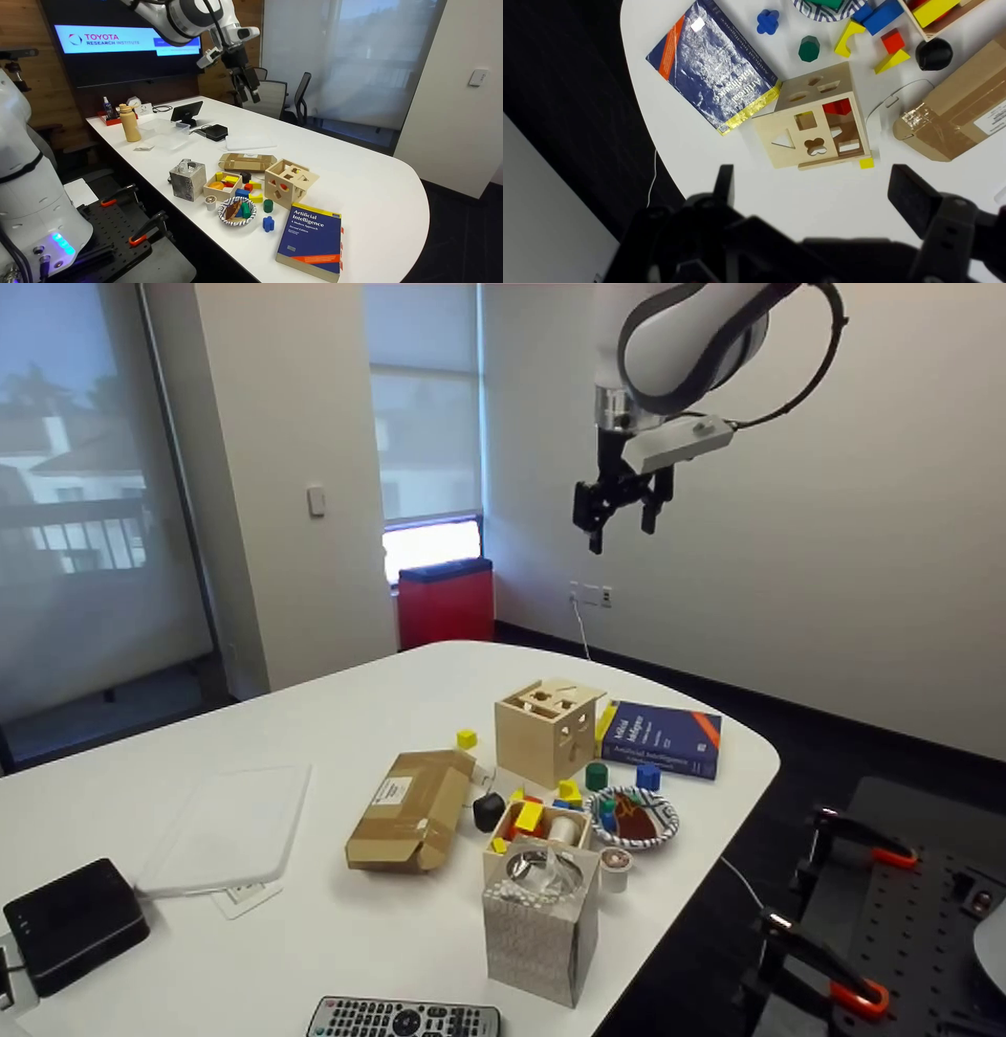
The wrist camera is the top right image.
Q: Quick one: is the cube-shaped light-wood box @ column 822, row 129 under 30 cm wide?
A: Yes.
